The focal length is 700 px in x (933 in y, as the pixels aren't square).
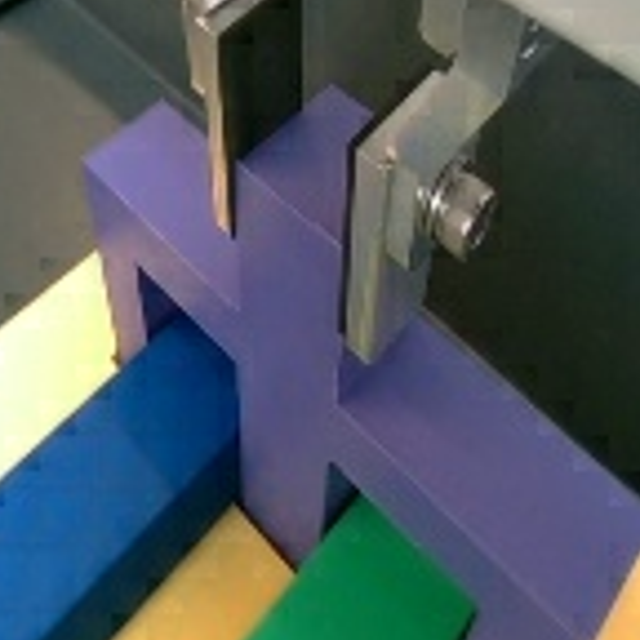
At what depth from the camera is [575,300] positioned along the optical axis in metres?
0.290

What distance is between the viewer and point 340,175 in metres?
0.143

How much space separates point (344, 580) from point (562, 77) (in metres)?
0.176

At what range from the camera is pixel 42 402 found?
0.225 m

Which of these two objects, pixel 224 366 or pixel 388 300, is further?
pixel 224 366

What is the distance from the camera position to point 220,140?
14.3 centimetres

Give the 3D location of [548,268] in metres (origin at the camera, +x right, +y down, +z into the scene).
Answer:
(0.094, -0.015, 0.295)

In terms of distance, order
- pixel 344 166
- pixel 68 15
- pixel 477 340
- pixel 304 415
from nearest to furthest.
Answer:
pixel 344 166, pixel 304 415, pixel 477 340, pixel 68 15

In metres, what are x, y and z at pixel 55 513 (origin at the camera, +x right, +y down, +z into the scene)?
(-0.069, 0.038, 0.175)

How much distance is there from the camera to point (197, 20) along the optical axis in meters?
0.132

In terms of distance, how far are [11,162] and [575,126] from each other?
0.911 ft

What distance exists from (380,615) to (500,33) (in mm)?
108

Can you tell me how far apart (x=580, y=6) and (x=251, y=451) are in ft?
0.456

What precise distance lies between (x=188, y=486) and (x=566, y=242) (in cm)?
17.7

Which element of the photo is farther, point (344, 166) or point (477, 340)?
point (477, 340)

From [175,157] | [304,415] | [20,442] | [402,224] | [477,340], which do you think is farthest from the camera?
[477,340]

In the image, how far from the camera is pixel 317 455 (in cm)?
17.0

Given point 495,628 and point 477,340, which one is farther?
point 477,340

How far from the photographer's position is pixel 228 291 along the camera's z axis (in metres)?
0.170

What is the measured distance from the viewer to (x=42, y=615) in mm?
161

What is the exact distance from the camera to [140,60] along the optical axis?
42.2 cm

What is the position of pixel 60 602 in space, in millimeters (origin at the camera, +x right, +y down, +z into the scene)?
(-64, 52, 163)

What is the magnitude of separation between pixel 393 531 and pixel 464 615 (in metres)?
0.024
